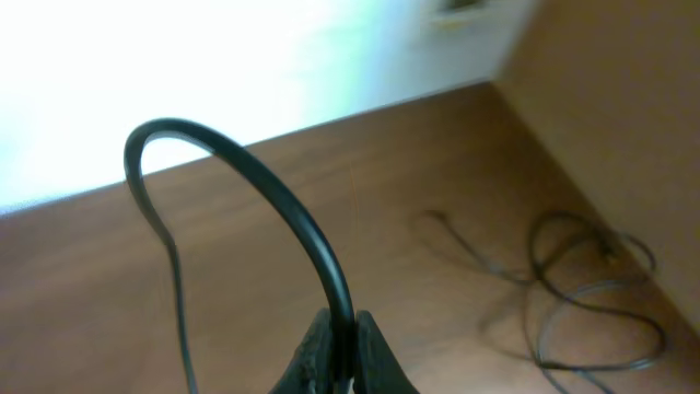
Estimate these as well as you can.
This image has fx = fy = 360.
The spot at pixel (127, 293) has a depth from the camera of 48.3 centimeters.
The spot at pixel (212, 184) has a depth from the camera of 57.5 centimeters.
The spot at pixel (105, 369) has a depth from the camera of 43.7 centimeters.
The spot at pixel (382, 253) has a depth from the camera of 54.3 centimeters.
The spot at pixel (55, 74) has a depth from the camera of 38.5 centimeters.
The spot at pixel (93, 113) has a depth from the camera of 44.3 centimeters.
